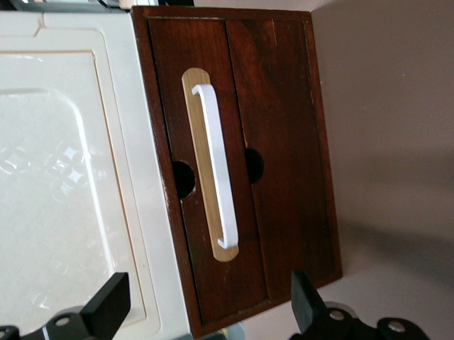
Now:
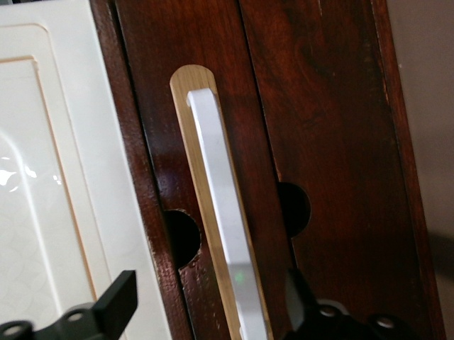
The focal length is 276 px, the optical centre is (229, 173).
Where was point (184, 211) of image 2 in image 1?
[185, 162]
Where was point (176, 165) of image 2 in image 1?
[182, 131]
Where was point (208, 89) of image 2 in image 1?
[210, 84]
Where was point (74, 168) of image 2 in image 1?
[116, 128]
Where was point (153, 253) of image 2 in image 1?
[165, 187]
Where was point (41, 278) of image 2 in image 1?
[89, 200]
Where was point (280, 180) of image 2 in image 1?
[246, 147]
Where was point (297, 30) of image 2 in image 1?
[261, 53]
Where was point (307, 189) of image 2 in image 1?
[263, 154]
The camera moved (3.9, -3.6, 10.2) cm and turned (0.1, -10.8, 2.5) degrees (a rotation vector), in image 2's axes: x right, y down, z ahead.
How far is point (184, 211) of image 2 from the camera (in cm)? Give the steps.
Match in image 1: (185, 162)
Lens distortion: small
With the camera's turn undone = (185, 162) rotated by (-0.1, 10.8, -2.5) degrees = (237, 163)
Parallax in x = 237 - 184 = 53 px
Pixels from centre = 237 - 229 = 8 px
Depth = (focal length * move right - pixels from centre * move ahead) / parallax = (276 * 3.9 - 8 * 10.2) / 53 = (1076.4 - 81.6) / 53 = 994.8 / 53 = 18.8 cm
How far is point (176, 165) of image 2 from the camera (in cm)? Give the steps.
Match in image 1: (182, 131)
Lens distortion: small
With the camera's turn undone = (182, 131) rotated by (-0.1, 10.8, -2.5) degrees = (233, 133)
Parallax in x = 233 - 176 = 57 px
Pixels from centre = 233 - 229 = 4 px
Depth = (focal length * move right - pixels from centre * move ahead) / parallax = (276 * 3.9 - 4 * 10.2) / 57 = (1076.4 - 40.8) / 57 = 1035.6 / 57 = 18.2 cm
